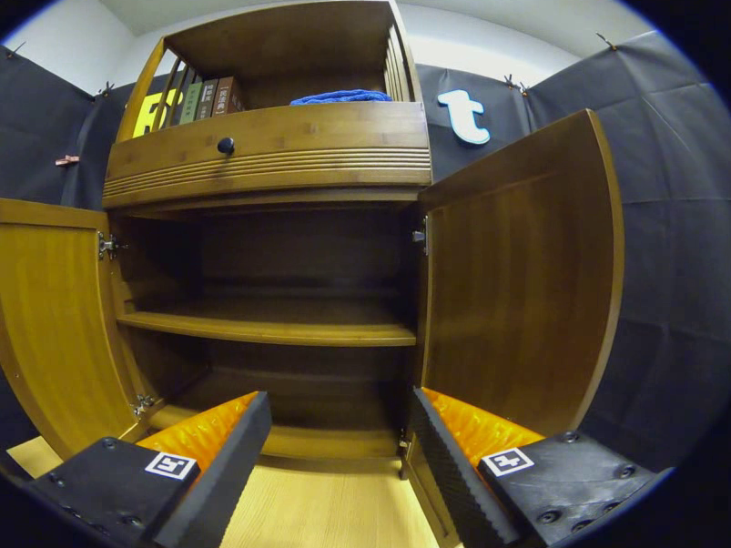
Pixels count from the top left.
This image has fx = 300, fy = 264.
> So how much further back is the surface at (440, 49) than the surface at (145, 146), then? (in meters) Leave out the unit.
0.593
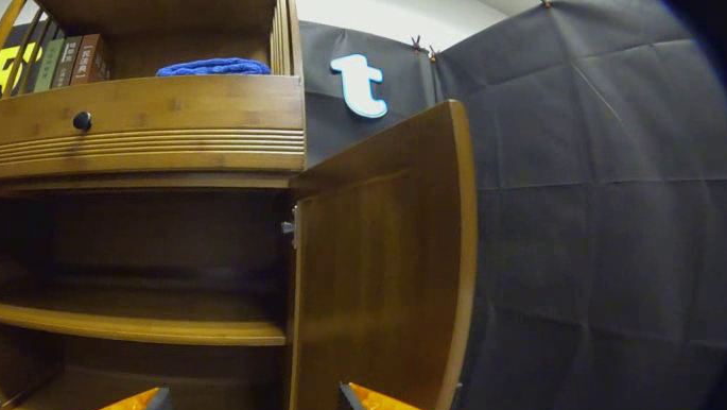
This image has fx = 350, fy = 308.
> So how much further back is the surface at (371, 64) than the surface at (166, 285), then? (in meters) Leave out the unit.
0.564
